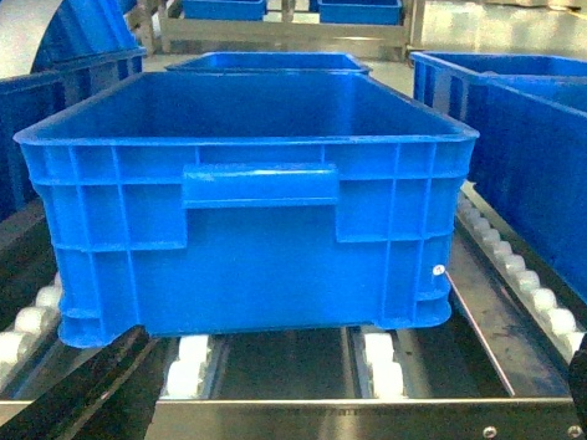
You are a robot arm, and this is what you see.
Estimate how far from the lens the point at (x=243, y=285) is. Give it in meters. around 0.375 meters
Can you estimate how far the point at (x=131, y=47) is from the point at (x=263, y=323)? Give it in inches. around 33.4 inches
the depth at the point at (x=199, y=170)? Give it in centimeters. around 32.4 centimeters
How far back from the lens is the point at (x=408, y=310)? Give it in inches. around 15.5 inches
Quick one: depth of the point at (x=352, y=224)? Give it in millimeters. around 358 millimeters
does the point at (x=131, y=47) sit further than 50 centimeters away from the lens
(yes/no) yes
